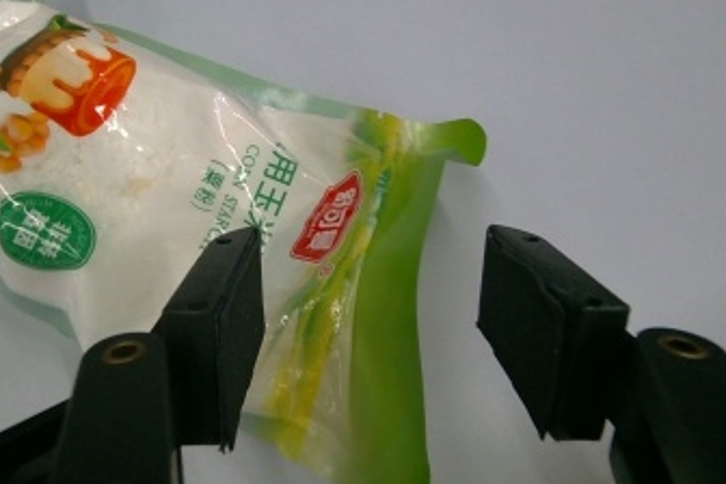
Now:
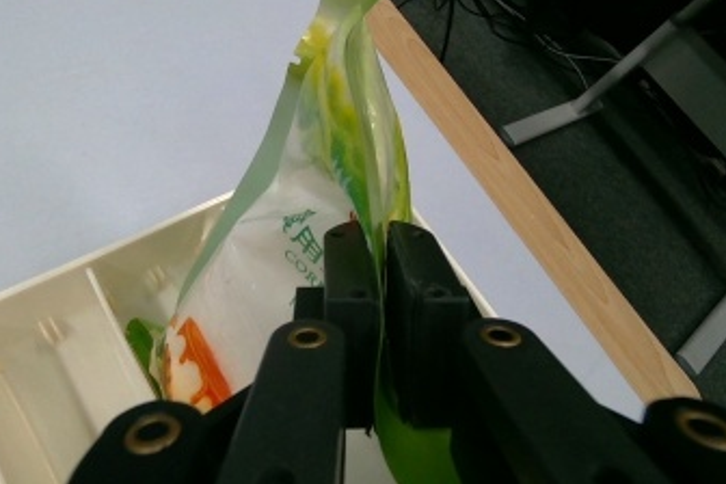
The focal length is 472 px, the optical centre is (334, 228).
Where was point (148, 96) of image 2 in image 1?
[549, 188]
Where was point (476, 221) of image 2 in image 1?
out of view
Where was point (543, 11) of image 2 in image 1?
out of view
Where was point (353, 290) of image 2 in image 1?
on the gripper
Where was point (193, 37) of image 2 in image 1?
[584, 97]
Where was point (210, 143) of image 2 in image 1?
[633, 258]
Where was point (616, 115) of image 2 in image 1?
out of view
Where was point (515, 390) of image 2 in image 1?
on the gripper
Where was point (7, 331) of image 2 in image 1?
out of view
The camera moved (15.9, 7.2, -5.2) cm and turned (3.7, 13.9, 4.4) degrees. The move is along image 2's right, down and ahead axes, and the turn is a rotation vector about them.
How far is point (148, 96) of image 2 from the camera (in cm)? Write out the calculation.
Match in image 1: (549, 188)
Lens distortion: small
Without the rotation = (549, 188) rotated by (-3.7, -13.9, -4.4) degrees = (420, 210)
Disparity in x = 420 - 148 = 272 px
Pixels from centre = 420 - 334 = 86 px
Depth = (focal length * move right - pixels from centre * move ahead) / disparity = (472 * 15.9 - 86 * (-5.2)) / 272 = (7504.8 - (-447.2)) / 272 = 7952 / 272 = 29.2 cm
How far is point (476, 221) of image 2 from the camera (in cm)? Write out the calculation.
Match in image 1: out of view, so can't triangulate
Estimated depth ~ 33.8 cm
